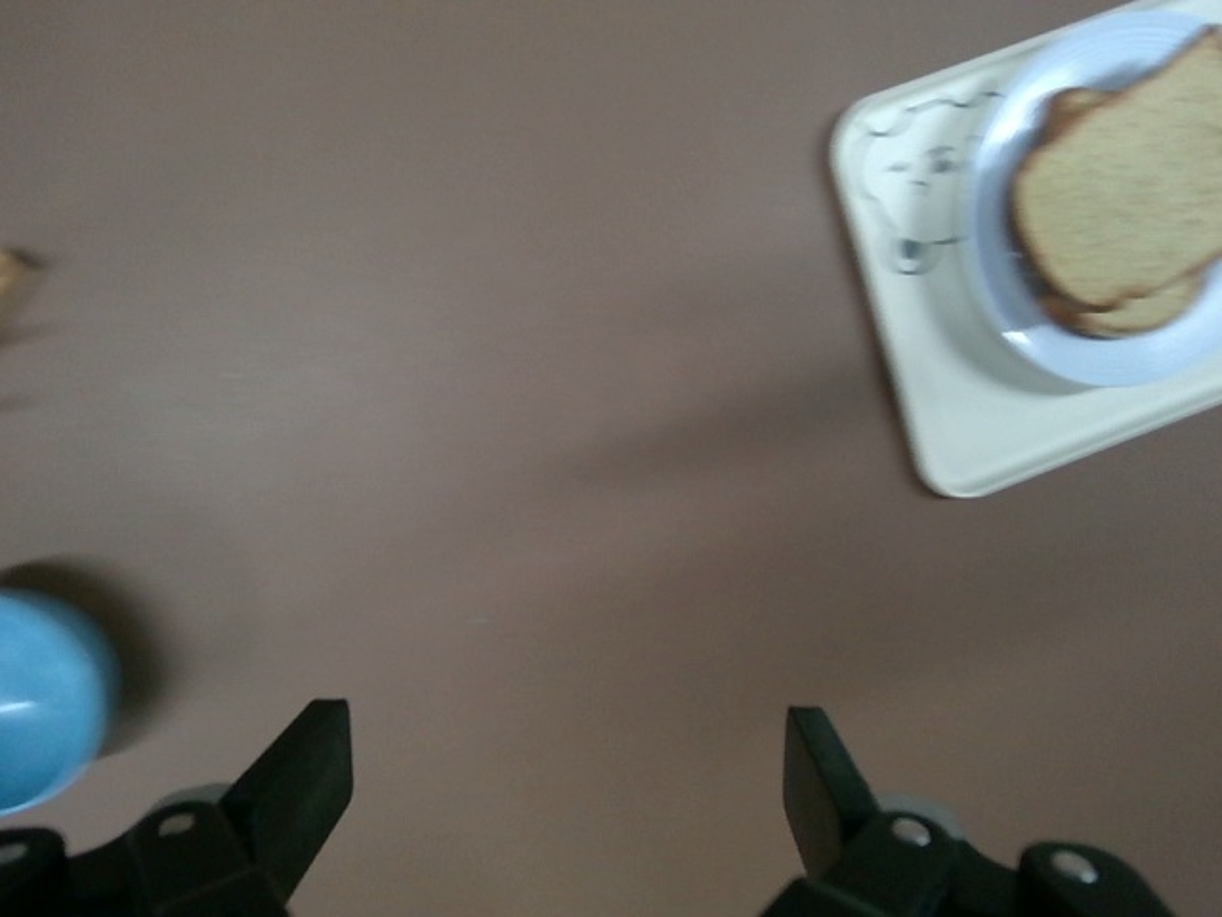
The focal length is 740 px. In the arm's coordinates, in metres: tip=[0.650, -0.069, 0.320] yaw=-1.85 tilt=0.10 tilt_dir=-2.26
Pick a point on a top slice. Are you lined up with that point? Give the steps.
Top slice: pixel (1117, 199)
Where the gripper would land: (558, 502)
Error right in the image ≈ 0.314 m
Error up in the image ≈ 0.173 m
Image right, in the arm's axes = (cos(yaw), sin(yaw)) = (cos(-1.85), sin(-1.85)) = (-0.276, -0.961)
Image up, in the arm's axes = (-sin(yaw), cos(yaw)) = (0.961, -0.276)
Move = error right * image right + error up * image up = 0.314 * (-0.276, -0.961) + 0.173 * (0.961, -0.276) = (0.080, -0.350) m
Target = tip + move = (0.650, -0.069) + (0.080, -0.350) = (0.730, -0.419) m
Distance to move = sqrt(0.080^2 + (-0.350)^2) = 0.359 m
Lined up (within 0.02 m)? 0.359 >= 0.02, so no
